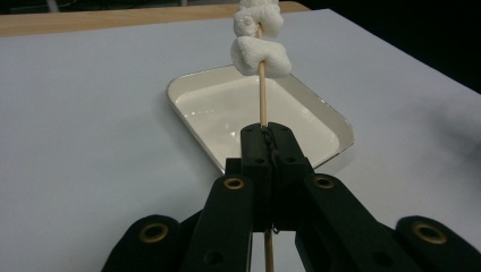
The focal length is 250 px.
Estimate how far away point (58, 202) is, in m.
0.161
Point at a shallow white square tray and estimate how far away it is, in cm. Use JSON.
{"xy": [212, 95], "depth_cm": 26.5}
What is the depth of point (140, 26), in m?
0.338
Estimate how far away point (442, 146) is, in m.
0.294
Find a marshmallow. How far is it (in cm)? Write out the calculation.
Pixel: (262, 14)
Edge pixels: (234, 20), (283, 20)
Apparent size = 283 − 234 = 49 px
Physical size ≈ 2.7 cm
Distance from the camera = focal length × physical size ÷ apparent size = 250 × 2.7 ÷ 49 = 13.8 cm
